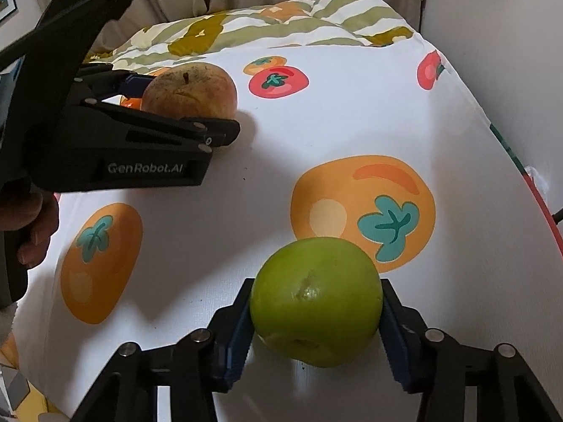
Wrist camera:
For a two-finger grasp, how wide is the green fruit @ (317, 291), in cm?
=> Somewhere near 4.9 cm.
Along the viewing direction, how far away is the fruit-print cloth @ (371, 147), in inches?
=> 7.0 in or so.
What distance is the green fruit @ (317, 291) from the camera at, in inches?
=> Roughly 3.3 in from the viewpoint.
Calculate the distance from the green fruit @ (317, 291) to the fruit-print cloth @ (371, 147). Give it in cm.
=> approx 12.8 cm
